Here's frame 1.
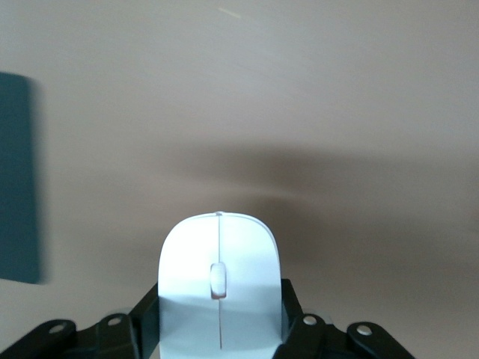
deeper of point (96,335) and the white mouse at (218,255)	the white mouse at (218,255)
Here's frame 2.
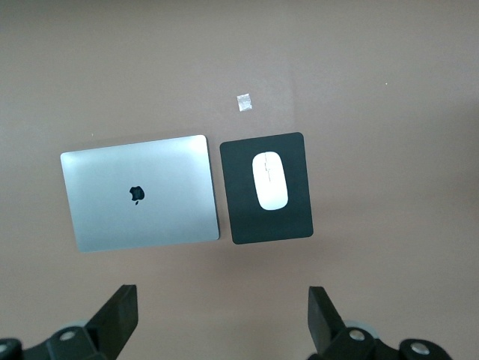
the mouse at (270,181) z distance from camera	0.573 m
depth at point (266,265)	0.596 m
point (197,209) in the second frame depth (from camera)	0.581 m
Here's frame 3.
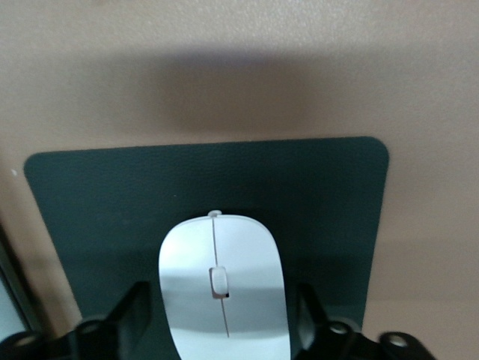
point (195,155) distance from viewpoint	0.129 m
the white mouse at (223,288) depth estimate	0.134 m
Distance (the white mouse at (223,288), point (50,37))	0.125 m
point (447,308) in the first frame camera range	0.278 m
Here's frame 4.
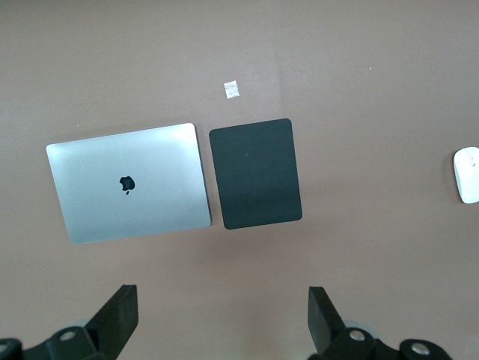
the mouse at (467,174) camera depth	0.570 m
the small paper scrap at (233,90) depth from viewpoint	0.561 m
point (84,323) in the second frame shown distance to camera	0.641 m
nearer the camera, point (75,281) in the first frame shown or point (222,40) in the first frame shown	point (222,40) in the first frame shown
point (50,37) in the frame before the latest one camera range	0.111 m
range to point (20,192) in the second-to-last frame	0.138 m
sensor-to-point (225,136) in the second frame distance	0.570 m
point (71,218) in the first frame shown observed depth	0.283 m
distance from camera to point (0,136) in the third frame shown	0.127 m
